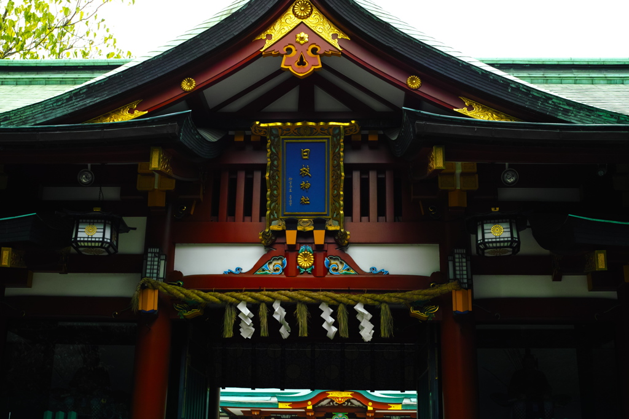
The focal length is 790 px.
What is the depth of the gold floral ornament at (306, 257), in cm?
1072.1
